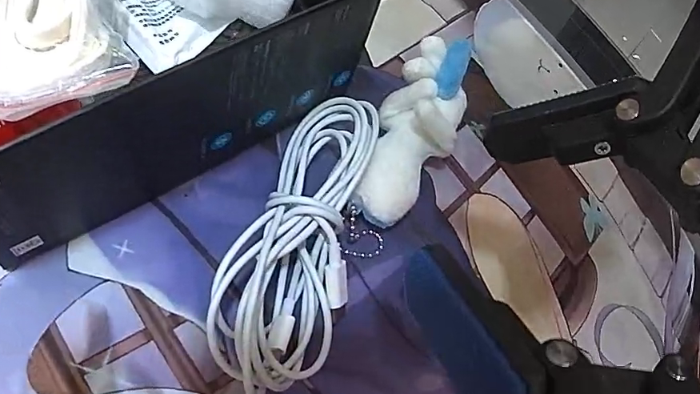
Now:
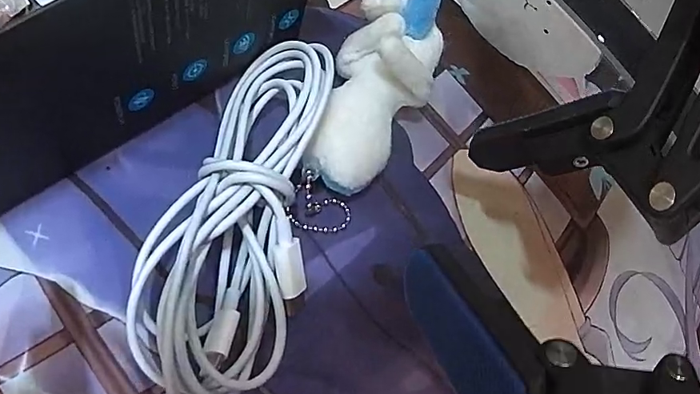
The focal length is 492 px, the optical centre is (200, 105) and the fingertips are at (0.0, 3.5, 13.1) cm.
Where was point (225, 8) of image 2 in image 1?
[296, 70]
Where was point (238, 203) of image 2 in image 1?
[300, 230]
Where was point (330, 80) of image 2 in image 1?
[376, 133]
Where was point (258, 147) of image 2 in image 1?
[315, 185]
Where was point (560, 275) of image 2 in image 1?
[552, 303]
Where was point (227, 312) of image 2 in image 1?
[284, 317]
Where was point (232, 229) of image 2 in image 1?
[292, 251]
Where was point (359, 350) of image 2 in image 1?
[385, 353]
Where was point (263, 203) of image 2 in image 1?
[319, 231]
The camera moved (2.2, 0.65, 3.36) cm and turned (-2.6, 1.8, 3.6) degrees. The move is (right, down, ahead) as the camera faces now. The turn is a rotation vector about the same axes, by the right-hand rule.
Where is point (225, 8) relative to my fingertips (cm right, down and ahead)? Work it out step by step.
Same point in image 1: (296, 70)
Lens distortion: small
Corrected for the turn = (296, 70) rotated by (2.6, -1.8, -3.6) degrees = (277, 42)
Disparity in x = 277 − 225 = 52 px
Pixels from centre = 277 − 200 = 77 px
Depth = (focal length × move right − pixels from centre × move ahead) / disparity = (492 × 2.2 − 77 × 3.36) / 52 = (1082.4 − 258.72) / 52 = 823.68 / 52 = 15.8 cm
Right of the camera = (x − centre x) × depth / focal length = (225 − 200) × 15.8 / 492 = 0.8 cm
Down from the camera = (y − centre y) × depth / focal length = (8 − 105) × 15.8 / 492 = -3.1 cm
Offset = (right, down, depth) − fingertips = (0.8, -3.1, 15.8) − (0.0, 3.5, 13.1) = (0.8, -6.6, 2.7) cm
Between the fingers? no
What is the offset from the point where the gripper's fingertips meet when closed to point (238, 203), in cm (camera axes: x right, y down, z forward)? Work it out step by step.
Same point in image 1: (300, 230)
Lens distortion: too large to triangulate
Depth ≈ 13.4 cm
Right of the camera = (x − centre x) × depth / focal length = (238 − 200) × 13.4 / 492 = 1.0 cm
Down from the camera = (y − centre y) × depth / focal length = (203 − 105) × 13.4 / 492 = 2.7 cm
Offset = (right, down, depth) − fingertips = (1.0, 2.7, 13.4) − (0.0, 3.5, 13.1) = (1.0, -0.8, 0.3) cm
Between the fingers? maybe
